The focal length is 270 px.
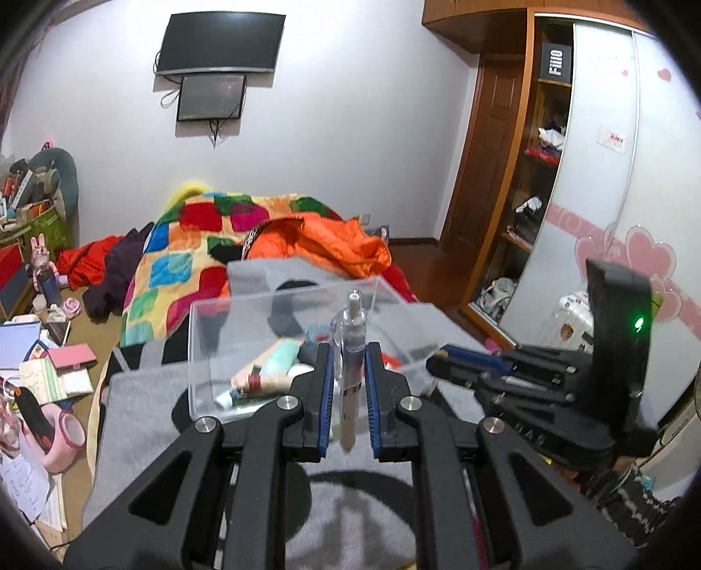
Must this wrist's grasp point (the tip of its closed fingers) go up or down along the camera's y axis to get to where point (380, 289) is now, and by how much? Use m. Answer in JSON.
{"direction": "up", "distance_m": 0.026}

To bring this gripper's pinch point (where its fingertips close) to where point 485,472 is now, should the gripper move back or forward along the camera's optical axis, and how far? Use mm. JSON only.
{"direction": "back", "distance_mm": 78}

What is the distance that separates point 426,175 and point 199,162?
1.83 meters

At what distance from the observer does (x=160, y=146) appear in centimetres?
116.0

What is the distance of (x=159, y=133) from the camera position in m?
1.11

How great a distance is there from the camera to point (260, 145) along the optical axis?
1.48 meters

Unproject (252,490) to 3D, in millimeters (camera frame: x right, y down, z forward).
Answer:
(-22, 47, 44)

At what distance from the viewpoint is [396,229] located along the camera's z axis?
2393mm

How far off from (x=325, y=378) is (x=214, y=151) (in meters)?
1.73

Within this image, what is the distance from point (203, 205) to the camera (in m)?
0.79

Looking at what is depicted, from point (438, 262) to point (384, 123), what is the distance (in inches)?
50.80

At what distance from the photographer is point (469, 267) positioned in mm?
2228

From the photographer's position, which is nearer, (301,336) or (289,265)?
(301,336)

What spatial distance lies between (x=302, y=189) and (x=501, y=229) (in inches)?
52.53

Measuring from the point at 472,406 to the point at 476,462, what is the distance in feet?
0.90

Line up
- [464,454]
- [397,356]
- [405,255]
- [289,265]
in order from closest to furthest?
[464,454]
[397,356]
[289,265]
[405,255]

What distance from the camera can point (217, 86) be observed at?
108.4 cm

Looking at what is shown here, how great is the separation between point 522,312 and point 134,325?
1.62m

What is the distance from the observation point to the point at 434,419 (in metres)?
0.07

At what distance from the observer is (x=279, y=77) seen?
1266 mm

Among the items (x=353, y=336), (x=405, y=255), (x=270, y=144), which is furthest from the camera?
(x=405, y=255)

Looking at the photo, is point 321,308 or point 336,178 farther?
point 336,178

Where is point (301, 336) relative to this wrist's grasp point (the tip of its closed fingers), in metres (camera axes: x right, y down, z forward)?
(-0.068, 0.039, 0.232)

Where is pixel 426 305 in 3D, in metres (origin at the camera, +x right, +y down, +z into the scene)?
(0.143, 0.043, 0.492)

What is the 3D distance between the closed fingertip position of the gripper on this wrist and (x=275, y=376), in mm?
139

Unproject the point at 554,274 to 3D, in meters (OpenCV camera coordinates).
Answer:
(1.010, -0.044, 1.050)
